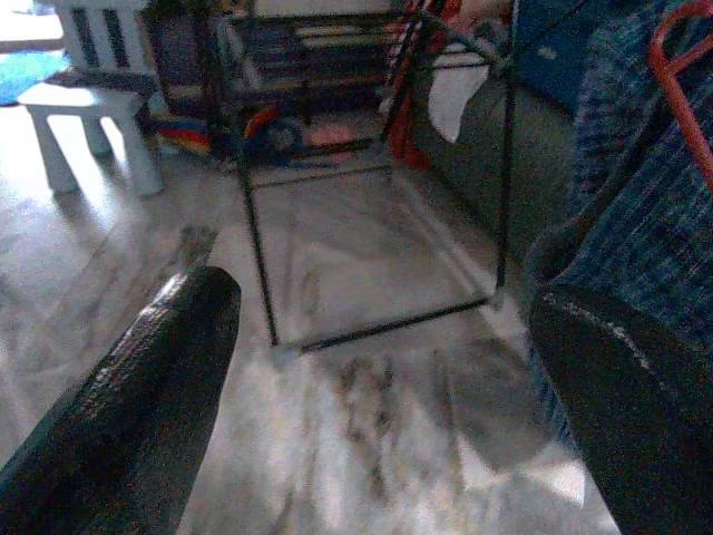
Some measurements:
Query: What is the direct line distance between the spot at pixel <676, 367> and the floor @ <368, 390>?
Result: 875 mm or so.
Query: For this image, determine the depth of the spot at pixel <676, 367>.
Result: Estimated at 66 mm.
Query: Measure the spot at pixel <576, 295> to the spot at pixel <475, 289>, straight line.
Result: My estimate is 1073 mm.
